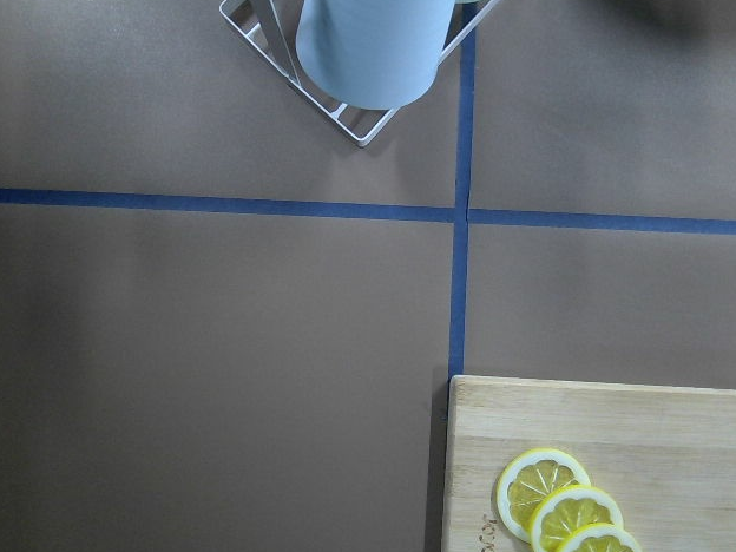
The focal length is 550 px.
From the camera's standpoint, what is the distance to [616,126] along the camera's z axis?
1.208 feet

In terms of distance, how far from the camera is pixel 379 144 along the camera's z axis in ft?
1.209

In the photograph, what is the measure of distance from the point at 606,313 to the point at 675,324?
4.6 cm

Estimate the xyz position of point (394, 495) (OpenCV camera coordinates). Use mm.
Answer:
(17, 142, 355)

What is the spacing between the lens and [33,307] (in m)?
0.362

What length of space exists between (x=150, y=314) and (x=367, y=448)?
16.7 centimetres

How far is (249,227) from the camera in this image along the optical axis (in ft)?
1.198

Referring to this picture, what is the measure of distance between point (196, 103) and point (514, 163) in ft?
0.714

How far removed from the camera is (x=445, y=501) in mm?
347

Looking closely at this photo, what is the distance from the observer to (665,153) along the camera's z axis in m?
0.367

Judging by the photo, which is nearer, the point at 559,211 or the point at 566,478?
the point at 566,478

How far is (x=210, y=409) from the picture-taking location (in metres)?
0.358

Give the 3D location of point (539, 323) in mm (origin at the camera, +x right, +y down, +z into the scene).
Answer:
(113, 32, 361)

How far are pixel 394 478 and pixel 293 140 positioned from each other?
0.232m

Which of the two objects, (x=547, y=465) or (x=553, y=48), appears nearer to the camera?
(x=547, y=465)

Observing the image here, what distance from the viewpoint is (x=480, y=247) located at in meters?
0.364

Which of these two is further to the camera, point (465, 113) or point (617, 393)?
point (465, 113)

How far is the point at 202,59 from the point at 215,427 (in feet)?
0.806

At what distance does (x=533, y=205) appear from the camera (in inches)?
14.40

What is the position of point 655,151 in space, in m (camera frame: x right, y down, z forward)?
(0.193, -0.084, 0.367)

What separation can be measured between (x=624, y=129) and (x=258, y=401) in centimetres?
30.4
